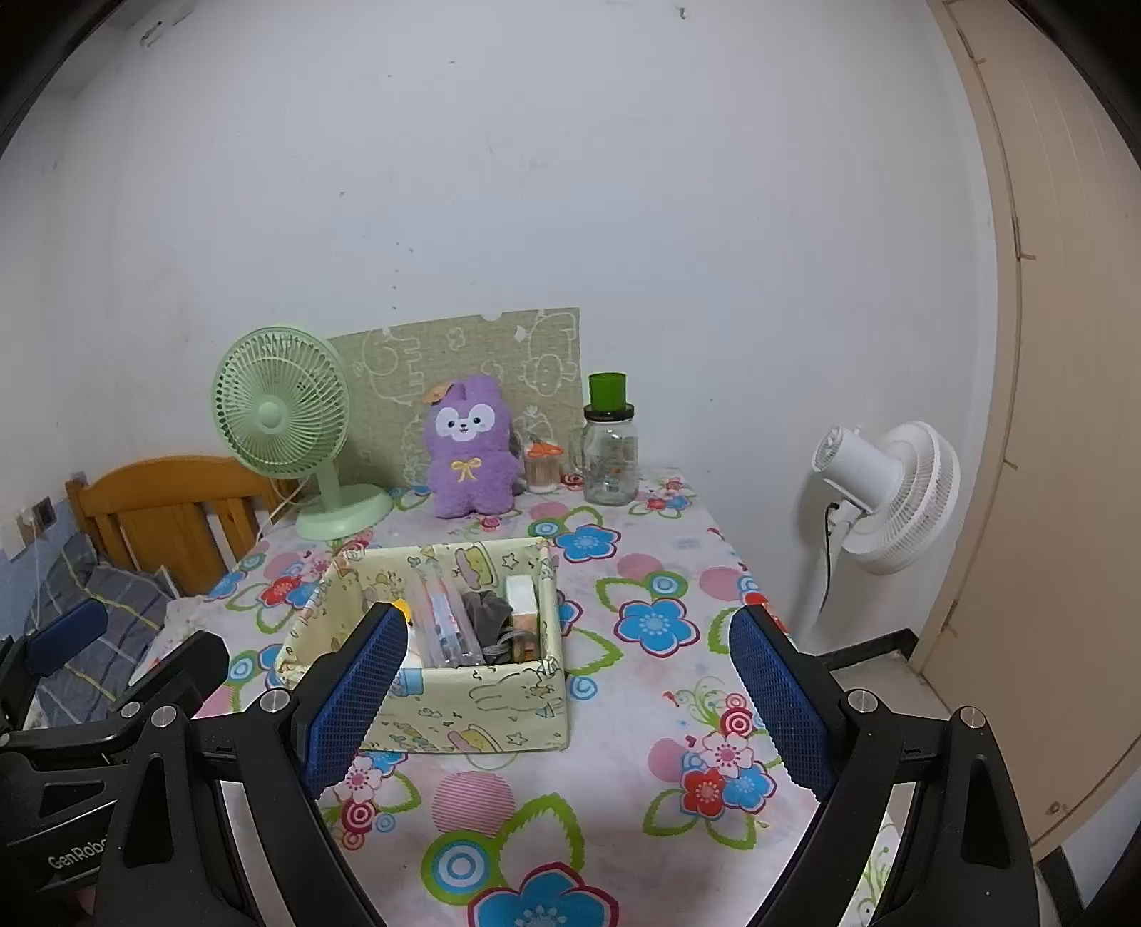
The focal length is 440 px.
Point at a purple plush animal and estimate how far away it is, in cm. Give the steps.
Location: (471, 450)
Edges: (426, 451), (509, 442)
Apparent span = sqrt((509 - 426)**2 + (451 - 442)**2) = 83 px
Real span ~ 12.8 cm
Depth = focal length * real span / apparent span = 440 * 12.8 / 83 = 67.9 cm
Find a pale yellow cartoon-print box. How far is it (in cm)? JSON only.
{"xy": [485, 707], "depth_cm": 24.9}
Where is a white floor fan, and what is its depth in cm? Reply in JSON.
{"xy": [891, 493], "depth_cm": 59.8}
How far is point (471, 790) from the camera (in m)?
0.249
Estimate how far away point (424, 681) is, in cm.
23.5
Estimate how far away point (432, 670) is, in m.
0.237
